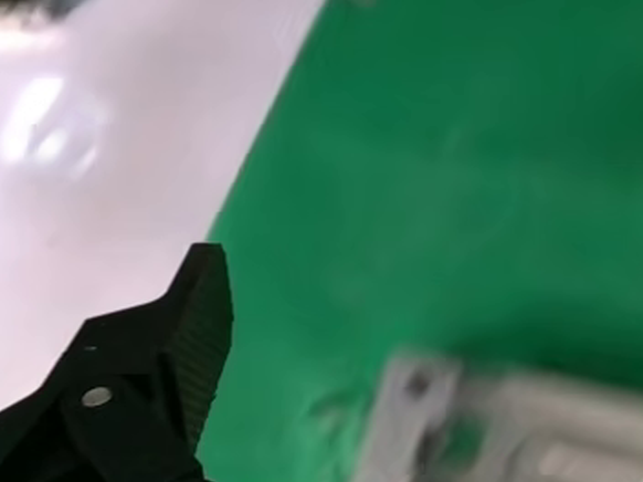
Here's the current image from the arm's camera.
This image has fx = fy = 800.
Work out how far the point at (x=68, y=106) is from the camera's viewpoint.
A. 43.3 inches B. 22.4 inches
B
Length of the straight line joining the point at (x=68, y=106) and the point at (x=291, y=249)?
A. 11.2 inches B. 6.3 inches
A
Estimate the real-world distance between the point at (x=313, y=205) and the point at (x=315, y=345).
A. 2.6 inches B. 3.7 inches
A
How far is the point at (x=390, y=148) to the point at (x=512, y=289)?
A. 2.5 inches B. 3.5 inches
B
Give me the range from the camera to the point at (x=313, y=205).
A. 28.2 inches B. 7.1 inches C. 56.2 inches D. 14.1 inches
D
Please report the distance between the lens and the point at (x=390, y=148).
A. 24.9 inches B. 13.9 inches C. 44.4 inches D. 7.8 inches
B
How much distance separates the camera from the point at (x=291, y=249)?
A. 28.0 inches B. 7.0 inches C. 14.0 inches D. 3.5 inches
C
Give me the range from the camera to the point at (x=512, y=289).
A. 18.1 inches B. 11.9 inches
B
